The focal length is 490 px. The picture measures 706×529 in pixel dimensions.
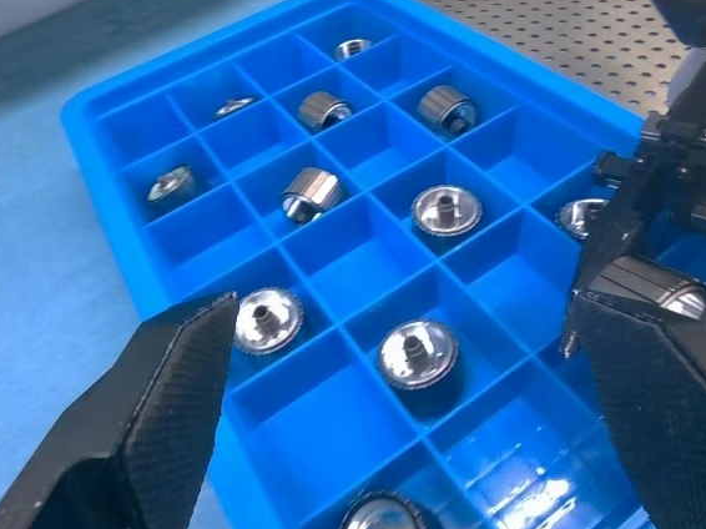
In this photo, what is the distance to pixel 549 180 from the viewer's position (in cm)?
27.2

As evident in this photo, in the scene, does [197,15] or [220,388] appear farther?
[197,15]

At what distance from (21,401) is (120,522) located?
0.815 feet

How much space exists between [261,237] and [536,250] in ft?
0.481

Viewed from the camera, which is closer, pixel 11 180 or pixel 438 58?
pixel 438 58

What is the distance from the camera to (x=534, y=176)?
278 mm

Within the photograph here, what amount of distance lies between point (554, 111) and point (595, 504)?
182 mm

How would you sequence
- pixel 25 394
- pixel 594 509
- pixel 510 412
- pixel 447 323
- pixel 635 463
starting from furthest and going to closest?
1. pixel 25 394
2. pixel 447 323
3. pixel 510 412
4. pixel 594 509
5. pixel 635 463

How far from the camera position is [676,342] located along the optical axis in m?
0.072

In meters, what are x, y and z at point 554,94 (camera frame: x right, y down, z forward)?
(0.101, -0.086, 0.243)

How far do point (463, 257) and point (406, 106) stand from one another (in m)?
0.119

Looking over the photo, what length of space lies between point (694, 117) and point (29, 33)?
0.649 metres

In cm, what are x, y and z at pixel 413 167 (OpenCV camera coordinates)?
(3.2, -5.0, 25.4)

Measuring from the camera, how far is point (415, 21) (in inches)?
12.19

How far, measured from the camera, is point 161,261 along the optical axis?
0.816 feet

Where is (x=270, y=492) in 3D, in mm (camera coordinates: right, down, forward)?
(-27, 75, 159)

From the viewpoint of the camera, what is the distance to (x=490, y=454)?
0.191m

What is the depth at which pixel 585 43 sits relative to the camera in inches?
14.42

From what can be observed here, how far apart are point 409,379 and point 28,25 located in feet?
1.966

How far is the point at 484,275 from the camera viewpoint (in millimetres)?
242

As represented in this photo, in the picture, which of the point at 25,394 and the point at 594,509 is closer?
the point at 594,509

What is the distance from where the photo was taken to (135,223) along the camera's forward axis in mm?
247

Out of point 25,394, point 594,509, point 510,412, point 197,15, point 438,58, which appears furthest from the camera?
point 197,15
